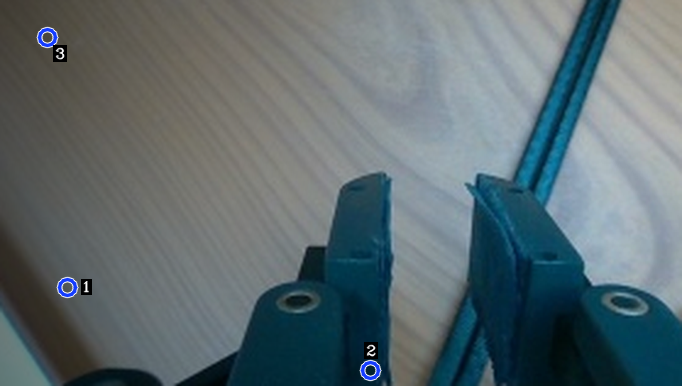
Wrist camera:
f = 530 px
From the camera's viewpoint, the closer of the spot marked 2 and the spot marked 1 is the spot marked 2.
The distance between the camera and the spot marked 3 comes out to 17.4 centimeters.
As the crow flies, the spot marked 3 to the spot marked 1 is 7.9 centimeters.
